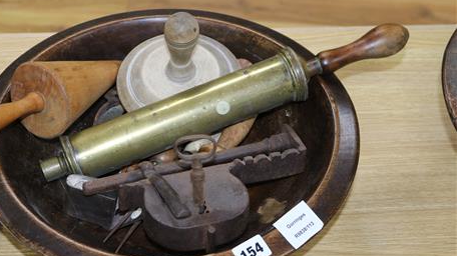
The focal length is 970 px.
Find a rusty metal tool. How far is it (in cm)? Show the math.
Position in the image: (183, 165)
Edge pixels: (83, 189), (298, 137)
Span in the image = √((298 − 83)² + (189 − 137)²) = 221 px
Physical span ≈ 27.9 cm
Distance from the camera = focal length × physical span ÷ span in the image = 970 × 27.9 ÷ 221 = 122.5 cm
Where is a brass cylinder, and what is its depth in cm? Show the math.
Position in the image: (180, 118)
Edge pixels: (42, 170), (303, 70)
Span in the image = √((303 − 42)² + (170 − 70)²) = 280 px
Physical span ≈ 36.3 cm
Distance from the camera = focal length × physical span ÷ span in the image = 970 × 36.3 ÷ 280 = 125.8 cm
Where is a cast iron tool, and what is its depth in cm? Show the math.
Position in the image: (205, 196)
Edge pixels: (119, 224), (304, 158)
Span in the image = √((304 − 119)² + (224 − 158)²) = 196 px
Physical span ≈ 23.8 cm
Distance from the camera = focal length × physical span ÷ span in the image = 970 × 23.8 ÷ 196 = 117.8 cm
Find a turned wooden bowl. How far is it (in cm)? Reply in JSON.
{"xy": [142, 255], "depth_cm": 125.3}
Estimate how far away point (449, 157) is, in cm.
150.3
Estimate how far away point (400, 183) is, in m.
1.47
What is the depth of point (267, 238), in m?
1.17
